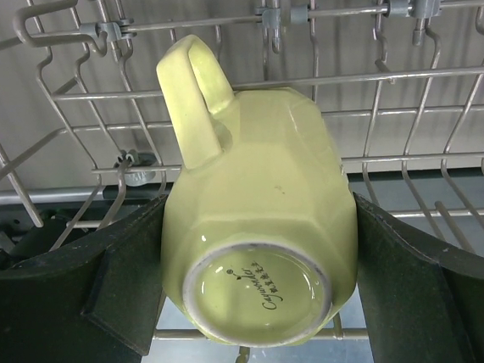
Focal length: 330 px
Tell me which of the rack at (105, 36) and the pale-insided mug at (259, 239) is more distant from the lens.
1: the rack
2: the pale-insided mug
1
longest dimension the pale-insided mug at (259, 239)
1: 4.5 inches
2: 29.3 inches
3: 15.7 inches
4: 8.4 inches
1
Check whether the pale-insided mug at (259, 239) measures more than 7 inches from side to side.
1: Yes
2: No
2
